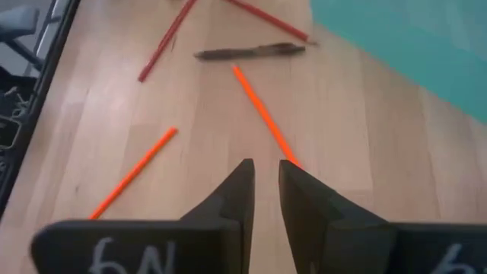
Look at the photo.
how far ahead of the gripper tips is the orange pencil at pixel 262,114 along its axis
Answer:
16.7 cm.
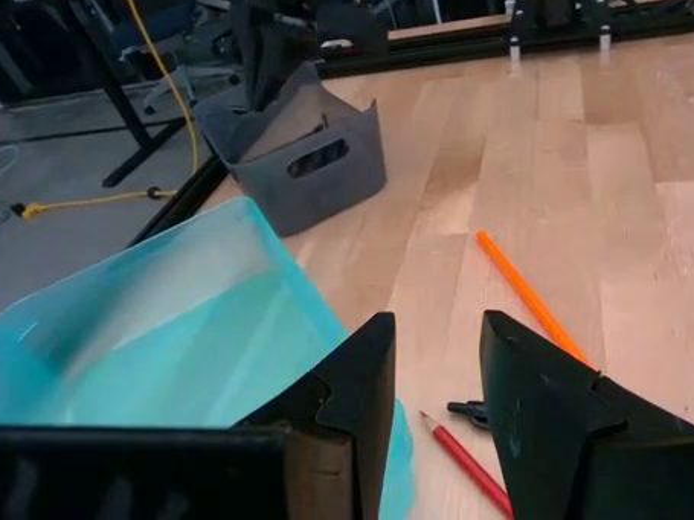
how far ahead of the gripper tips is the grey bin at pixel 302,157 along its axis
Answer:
32.2 cm.
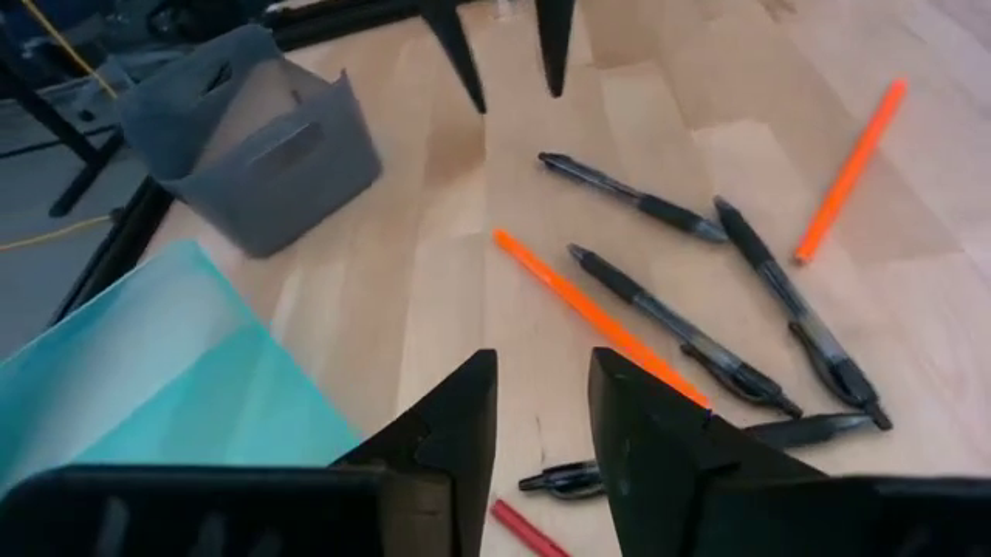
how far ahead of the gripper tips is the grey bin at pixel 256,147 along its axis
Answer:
22.1 cm.
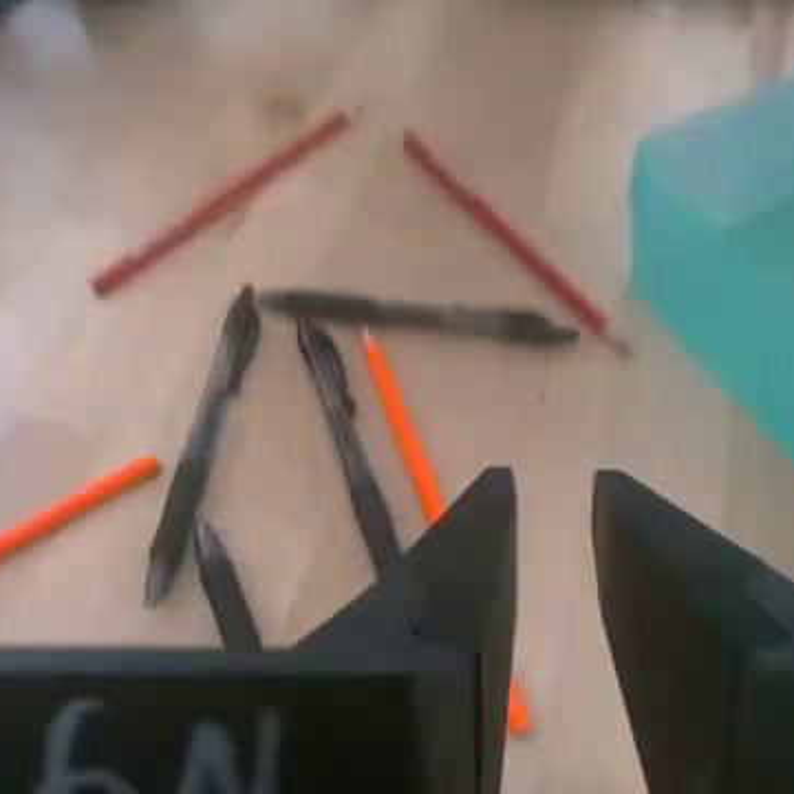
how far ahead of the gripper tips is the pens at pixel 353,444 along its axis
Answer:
15.6 cm.
